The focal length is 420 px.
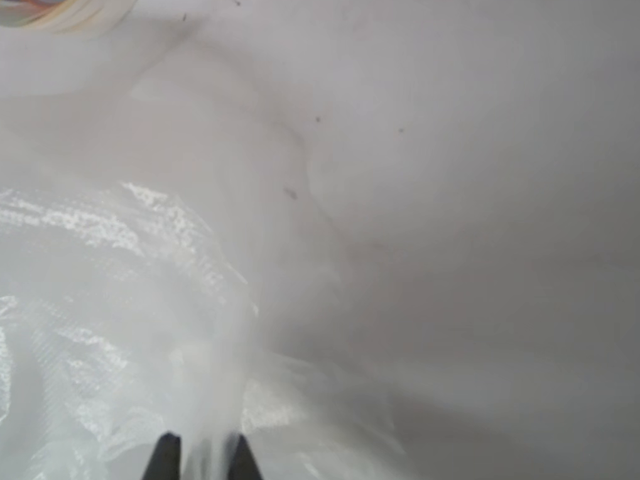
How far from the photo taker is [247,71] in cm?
9.9

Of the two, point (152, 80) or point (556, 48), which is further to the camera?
point (152, 80)

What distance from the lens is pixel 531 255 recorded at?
0.298 feet

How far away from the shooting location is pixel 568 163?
87 millimetres

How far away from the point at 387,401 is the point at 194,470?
1.84 inches

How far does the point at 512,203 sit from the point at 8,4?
0.117 metres

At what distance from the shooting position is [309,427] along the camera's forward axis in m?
0.112

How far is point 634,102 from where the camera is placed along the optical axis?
0.083 m

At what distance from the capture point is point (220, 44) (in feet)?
0.328

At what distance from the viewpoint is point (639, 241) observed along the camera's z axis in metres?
0.086

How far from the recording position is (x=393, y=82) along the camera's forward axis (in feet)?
0.298

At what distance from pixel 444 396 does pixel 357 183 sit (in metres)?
0.046

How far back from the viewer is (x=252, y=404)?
116 mm

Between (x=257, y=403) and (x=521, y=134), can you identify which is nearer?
(x=521, y=134)

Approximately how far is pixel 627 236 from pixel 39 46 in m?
0.150

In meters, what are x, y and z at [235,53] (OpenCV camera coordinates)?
(-0.021, -0.042, 0.099)

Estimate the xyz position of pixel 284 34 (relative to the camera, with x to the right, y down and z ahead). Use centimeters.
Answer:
(-0.9, -4.3, 9.5)

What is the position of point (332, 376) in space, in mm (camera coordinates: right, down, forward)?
(2, 30, 108)

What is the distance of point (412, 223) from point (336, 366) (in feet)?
0.119

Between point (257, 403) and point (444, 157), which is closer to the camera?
point (444, 157)
